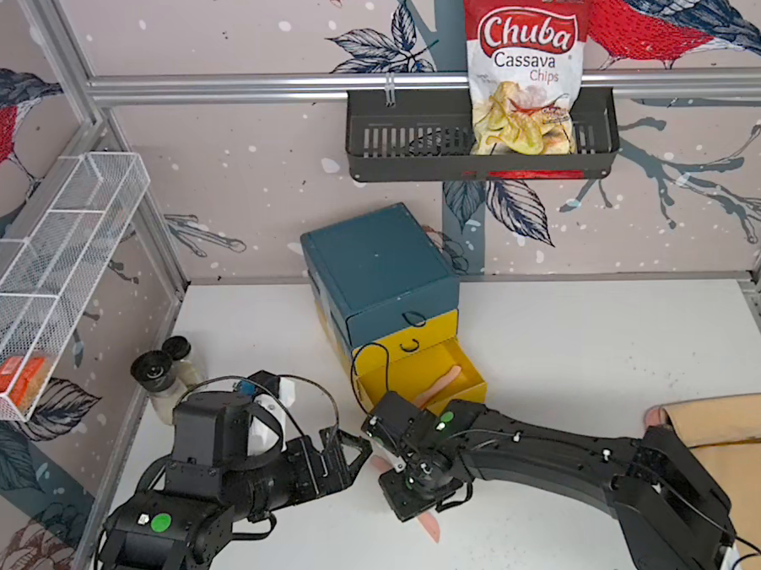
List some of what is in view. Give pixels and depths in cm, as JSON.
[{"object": "teal yellow drawer cabinet", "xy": [385, 291], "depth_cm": 90.7}]
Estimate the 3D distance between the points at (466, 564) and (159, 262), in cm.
82.3
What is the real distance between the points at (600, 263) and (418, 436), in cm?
70.1
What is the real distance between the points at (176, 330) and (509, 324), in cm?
63.2
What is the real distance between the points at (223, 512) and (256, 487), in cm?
7.2
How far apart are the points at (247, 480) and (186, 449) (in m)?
0.08
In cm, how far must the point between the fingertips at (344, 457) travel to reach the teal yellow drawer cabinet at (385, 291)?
27.5
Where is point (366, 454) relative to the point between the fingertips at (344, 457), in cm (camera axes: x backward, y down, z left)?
4.2, -1.2, -3.1
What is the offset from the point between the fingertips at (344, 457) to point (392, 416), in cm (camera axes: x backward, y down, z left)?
1.0, -5.1, -5.8
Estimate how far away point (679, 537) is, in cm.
52.1
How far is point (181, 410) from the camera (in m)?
0.54
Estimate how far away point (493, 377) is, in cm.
107.4
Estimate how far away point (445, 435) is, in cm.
66.4
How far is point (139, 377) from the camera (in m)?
0.95
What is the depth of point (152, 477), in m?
0.54
